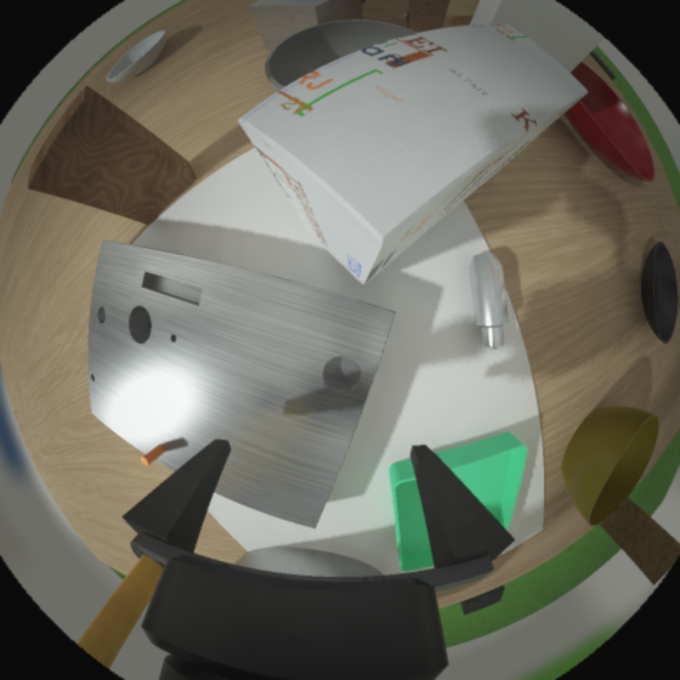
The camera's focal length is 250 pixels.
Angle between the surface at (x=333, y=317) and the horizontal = 0°
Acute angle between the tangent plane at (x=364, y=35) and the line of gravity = 17°
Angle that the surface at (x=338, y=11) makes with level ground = 90°
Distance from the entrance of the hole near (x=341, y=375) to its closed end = 6 millimetres
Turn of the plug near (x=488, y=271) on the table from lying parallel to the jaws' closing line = 81°
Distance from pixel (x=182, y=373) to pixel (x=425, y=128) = 143 millimetres
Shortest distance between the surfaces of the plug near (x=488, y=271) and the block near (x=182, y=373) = 47 millimetres
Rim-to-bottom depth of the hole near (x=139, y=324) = 18 millimetres
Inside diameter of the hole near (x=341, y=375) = 18 millimetres
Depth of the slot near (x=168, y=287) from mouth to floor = 9 millimetres
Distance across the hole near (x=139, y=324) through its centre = 23 millimetres
